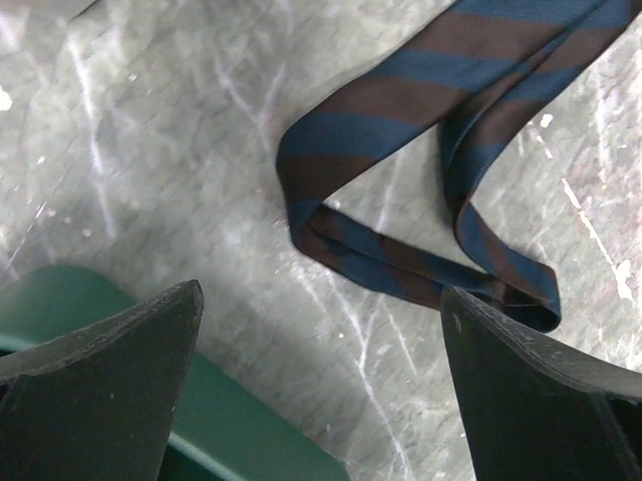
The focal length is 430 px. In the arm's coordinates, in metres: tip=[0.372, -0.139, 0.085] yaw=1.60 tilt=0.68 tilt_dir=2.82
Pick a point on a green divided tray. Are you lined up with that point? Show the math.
Green divided tray: at (234, 443)
Spot straight below the gripper: (287, 241)
Error right in the picture ≈ -0.031 m
Error up in the picture ≈ -0.079 m
Picture right, in the arm's axes = (cos(yaw), sin(yaw)) = (cos(1.60), sin(1.60)) = (-0.029, 1.000)
Picture up, in the arm's axes = (-sin(yaw), cos(yaw)) = (-1.000, -0.029)
Move = error right × picture right + error up × picture up = -0.031 × (-0.029, 1.000) + (-0.079) × (-1.000, -0.029) = (0.080, -0.029) m
Target = tip + move = (0.372, -0.139) + (0.080, -0.029) = (0.452, -0.168) m
Distance to move = √(0.080² + (-0.029)²) = 0.085 m
Lined up (within 0.02 m)? 0.085 ≥ 0.02, so no
